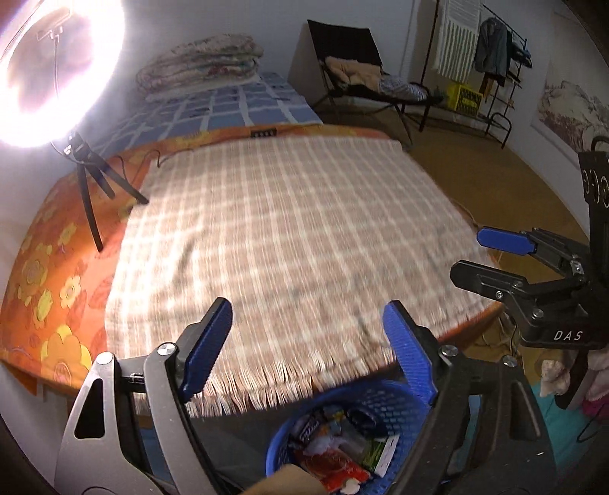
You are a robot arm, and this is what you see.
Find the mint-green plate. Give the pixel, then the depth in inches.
Not visible.
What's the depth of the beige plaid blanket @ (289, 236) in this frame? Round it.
14 in.
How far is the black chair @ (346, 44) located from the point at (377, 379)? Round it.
75 in.
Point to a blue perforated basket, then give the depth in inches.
(384, 396), 12 in
